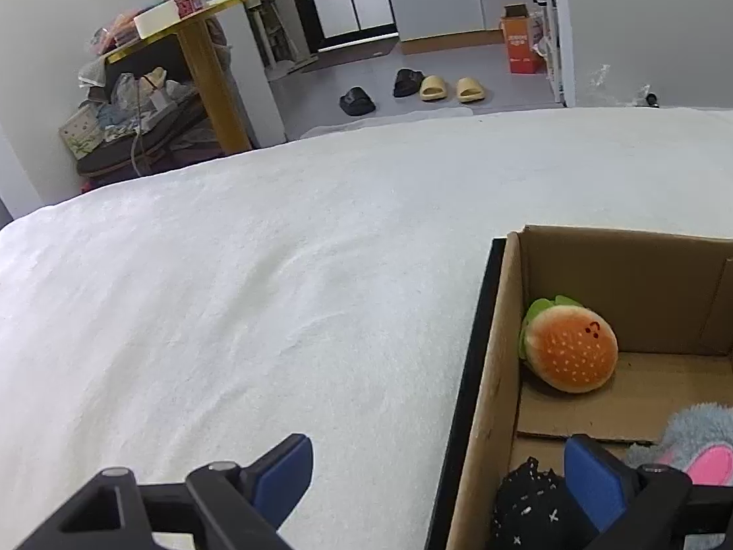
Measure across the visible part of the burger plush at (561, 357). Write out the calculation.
Real size ≈ 5.1 cm
Edge pixels: (547, 385), (588, 308)
Size in the image = √((588 - 547)² + (385 - 308)²) = 87 px
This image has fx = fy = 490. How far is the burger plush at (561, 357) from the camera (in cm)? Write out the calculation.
Distance from the camera = focal length × real size / size in the image = 490 × 5.1 / 87 = 28.7 cm
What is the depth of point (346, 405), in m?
0.343
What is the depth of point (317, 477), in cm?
30.5
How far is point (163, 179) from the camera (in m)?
0.734
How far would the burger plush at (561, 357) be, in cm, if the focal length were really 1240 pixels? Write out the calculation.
Distance from the camera = focal length × real size / size in the image = 1240 × 5.1 / 87 = 72.7 cm
